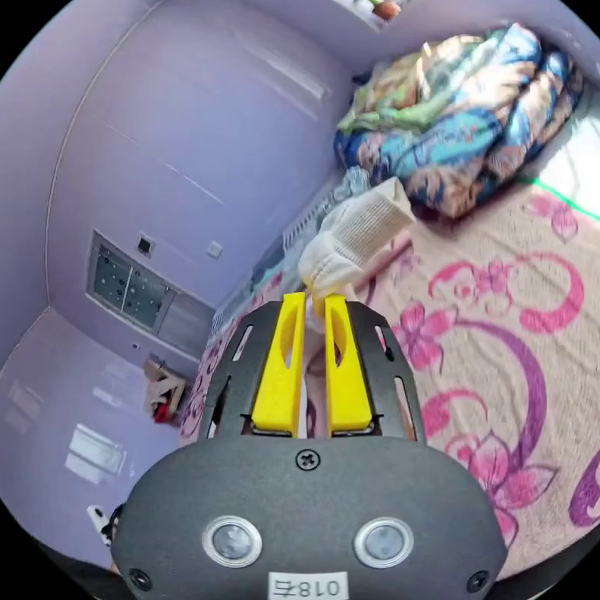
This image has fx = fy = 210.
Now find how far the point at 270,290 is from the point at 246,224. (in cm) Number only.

78.8

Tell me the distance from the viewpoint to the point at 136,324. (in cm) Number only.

213.0

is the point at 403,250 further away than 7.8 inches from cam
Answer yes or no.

yes

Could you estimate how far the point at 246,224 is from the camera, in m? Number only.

1.535

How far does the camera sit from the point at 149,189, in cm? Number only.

130.6

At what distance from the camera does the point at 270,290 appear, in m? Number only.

1.010

